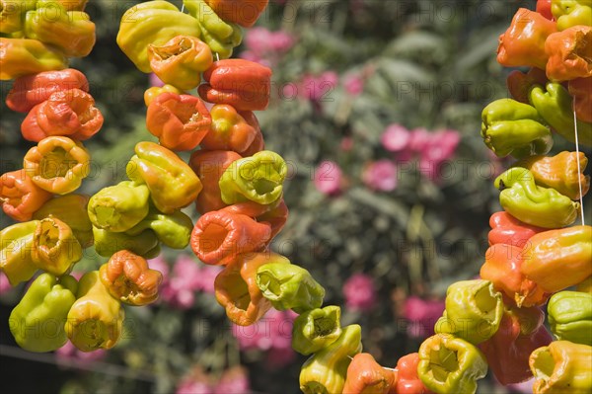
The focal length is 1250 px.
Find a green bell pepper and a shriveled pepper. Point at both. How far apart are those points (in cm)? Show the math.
Green bell pepper: at (43, 313), depth ≈ 119.9 cm
Shriveled pepper: at (42, 88), depth ≈ 125.2 cm
Gap in the image plane ≈ 22.1 cm
Depth gap = 125.2 - 119.9 = 5.3 cm
Distance = sqrt(gap in the image plane^2 + depth gap^2) = sqrt(22.1^2 + 5.3^2) = 22.7 cm
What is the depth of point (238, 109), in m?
1.250
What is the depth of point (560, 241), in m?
1.130
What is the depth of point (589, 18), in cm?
119.7
